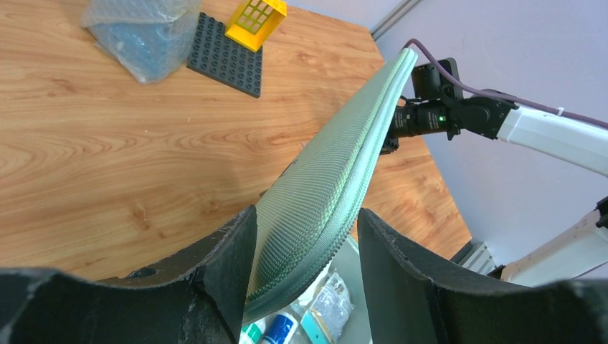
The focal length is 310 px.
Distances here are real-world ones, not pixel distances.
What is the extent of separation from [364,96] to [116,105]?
13.84 inches

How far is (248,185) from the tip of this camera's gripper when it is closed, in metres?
0.332

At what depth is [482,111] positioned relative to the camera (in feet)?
1.501

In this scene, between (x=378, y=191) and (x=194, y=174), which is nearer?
(x=194, y=174)

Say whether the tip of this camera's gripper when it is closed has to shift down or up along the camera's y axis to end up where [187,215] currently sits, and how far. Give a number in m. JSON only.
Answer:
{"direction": "down", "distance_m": 0.034}

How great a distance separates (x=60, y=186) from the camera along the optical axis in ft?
1.056

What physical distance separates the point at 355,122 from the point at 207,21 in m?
0.488

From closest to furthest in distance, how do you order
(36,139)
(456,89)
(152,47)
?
(36,139)
(152,47)
(456,89)

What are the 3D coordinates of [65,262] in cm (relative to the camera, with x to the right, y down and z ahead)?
(-24.0, 8.6, 30.1)

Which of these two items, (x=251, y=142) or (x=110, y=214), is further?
(x=251, y=142)

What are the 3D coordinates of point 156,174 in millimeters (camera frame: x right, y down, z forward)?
(-193, -1, 389)

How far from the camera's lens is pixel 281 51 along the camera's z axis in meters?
0.648

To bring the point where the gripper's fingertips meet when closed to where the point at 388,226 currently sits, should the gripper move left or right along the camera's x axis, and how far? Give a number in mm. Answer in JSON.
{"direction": "right", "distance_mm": 31}

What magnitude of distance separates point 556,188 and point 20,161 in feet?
3.287

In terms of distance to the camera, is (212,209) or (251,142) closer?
(212,209)

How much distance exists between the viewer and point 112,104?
38.8 centimetres

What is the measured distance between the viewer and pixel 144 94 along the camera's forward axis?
1.377ft

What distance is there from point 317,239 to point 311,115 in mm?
532

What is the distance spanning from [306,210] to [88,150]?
1.101 ft

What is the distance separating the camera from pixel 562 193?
747 mm

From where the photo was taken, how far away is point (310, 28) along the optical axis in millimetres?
757

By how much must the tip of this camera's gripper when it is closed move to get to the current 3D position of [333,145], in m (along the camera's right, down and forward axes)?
(0.013, -0.032, 0.010)

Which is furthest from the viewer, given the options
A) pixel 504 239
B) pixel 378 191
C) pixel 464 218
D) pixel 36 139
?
pixel 464 218

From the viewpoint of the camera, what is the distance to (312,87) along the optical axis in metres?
0.666

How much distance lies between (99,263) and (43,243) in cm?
5.2

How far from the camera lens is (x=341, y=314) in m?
0.443

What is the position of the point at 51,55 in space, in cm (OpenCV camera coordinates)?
(-30.8, -14.3, 36.5)
